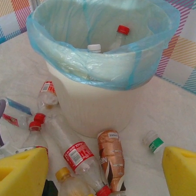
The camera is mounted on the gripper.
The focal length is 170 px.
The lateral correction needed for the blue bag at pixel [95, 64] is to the left.
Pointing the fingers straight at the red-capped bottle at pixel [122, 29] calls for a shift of 4.9 cm to the right and 2.0 cm up.
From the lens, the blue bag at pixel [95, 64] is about 25.3 cm away.
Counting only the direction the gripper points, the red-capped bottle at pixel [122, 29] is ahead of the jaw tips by 39.5 cm.
